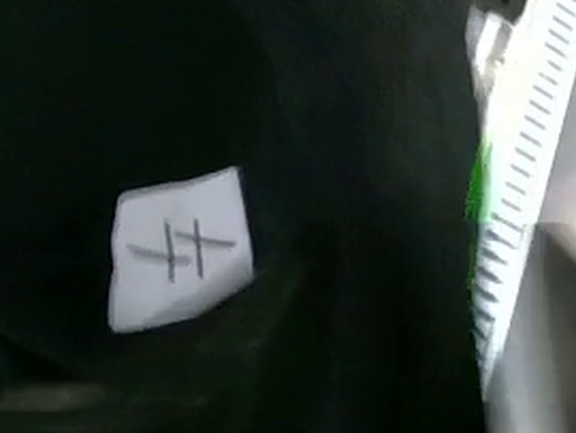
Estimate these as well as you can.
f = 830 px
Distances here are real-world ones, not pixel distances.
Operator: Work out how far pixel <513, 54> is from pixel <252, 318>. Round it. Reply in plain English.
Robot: 0.42m
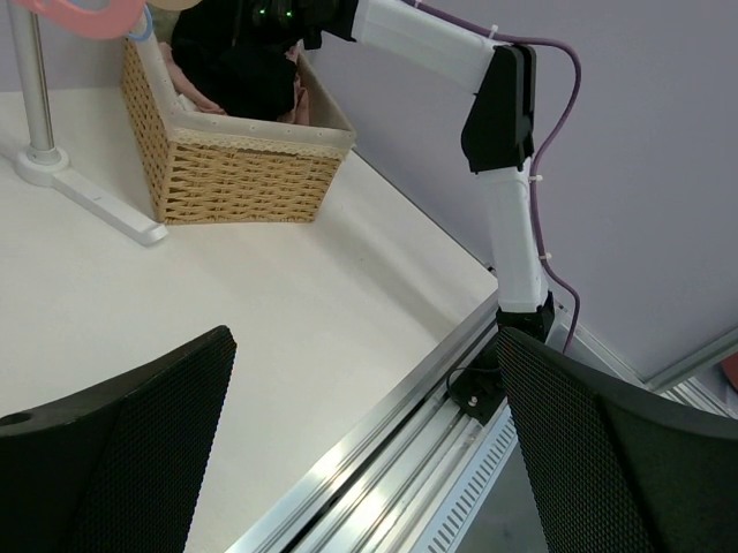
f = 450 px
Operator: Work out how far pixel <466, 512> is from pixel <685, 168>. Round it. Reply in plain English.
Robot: 0.62m
